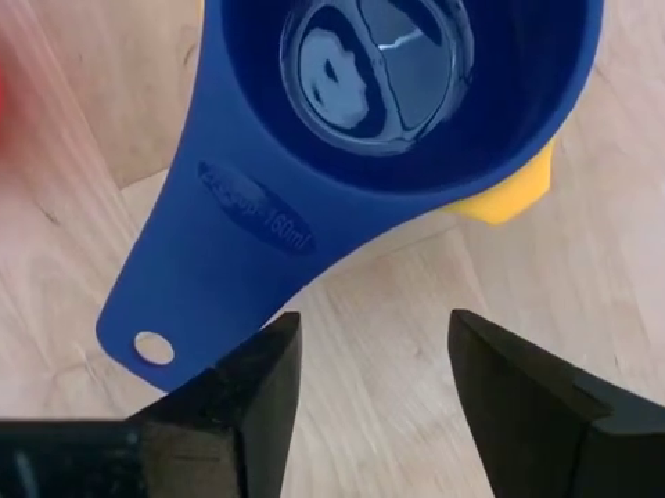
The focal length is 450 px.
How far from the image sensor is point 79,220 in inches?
5.31

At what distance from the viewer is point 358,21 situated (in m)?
0.107

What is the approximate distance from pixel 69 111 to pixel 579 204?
156 mm

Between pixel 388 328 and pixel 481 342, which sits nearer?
pixel 481 342

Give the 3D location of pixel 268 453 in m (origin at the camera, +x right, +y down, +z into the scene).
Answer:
(-0.010, 0.033, 0.073)

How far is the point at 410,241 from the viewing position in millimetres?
139

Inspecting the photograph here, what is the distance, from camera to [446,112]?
109 millimetres

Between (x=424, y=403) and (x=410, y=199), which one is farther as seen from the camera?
(x=424, y=403)

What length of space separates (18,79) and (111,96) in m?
0.027

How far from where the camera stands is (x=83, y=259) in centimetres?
13.7

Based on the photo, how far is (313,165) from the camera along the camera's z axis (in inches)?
3.16

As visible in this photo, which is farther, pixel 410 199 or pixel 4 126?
pixel 4 126

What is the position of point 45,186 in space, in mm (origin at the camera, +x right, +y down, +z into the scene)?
(-86, -19, 133)

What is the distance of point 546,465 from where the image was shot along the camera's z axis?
6.6 cm

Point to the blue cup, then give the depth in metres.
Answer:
(369, 83), 0.109 metres

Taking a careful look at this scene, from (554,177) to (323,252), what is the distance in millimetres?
91

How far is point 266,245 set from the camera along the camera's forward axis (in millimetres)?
86

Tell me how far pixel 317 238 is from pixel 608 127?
0.108 meters
